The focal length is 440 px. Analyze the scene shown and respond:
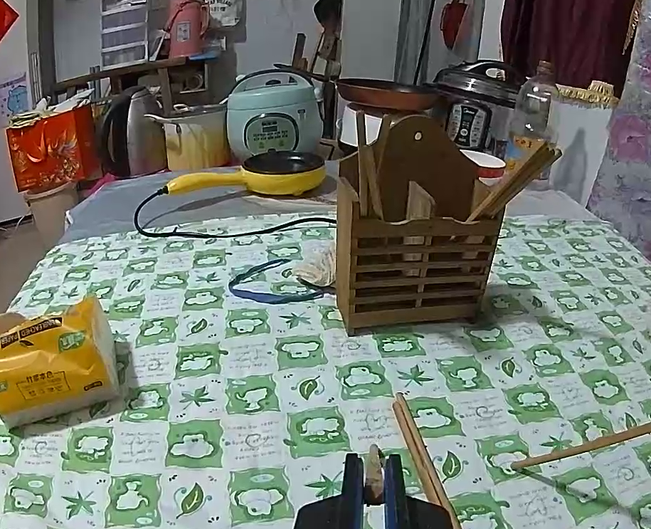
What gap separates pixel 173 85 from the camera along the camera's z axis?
76.33 inches

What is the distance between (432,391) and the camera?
35.2cm

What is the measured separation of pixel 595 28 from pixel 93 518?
116.3cm

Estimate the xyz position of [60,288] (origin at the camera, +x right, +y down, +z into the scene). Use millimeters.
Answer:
(-348, 13, 498)

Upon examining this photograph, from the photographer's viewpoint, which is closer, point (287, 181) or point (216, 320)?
point (216, 320)

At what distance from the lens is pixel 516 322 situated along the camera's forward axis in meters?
0.436

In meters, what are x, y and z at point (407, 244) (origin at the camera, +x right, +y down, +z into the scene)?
(0.072, -0.019, 0.387)

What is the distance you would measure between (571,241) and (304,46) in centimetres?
210.8

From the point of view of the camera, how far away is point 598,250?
0.618 m

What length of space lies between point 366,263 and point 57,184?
6.029 ft

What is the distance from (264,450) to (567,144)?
1.048 metres

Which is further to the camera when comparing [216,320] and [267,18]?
[267,18]

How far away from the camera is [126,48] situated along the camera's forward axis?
70.99 inches

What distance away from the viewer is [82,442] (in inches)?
11.57

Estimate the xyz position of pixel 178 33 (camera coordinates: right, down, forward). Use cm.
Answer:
(-71.6, -113.6, 181.8)

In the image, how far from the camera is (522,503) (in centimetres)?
25.1

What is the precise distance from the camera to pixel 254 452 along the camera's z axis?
0.295 meters

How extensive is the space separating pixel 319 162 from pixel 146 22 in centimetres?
167.5

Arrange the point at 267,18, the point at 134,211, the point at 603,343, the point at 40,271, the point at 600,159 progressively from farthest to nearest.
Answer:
the point at 267,18 → the point at 600,159 → the point at 134,211 → the point at 40,271 → the point at 603,343

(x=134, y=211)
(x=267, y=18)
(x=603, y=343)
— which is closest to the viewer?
(x=603, y=343)

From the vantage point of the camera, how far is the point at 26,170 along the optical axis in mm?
1634

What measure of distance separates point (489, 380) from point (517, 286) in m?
0.182

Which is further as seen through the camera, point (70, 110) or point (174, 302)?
point (70, 110)
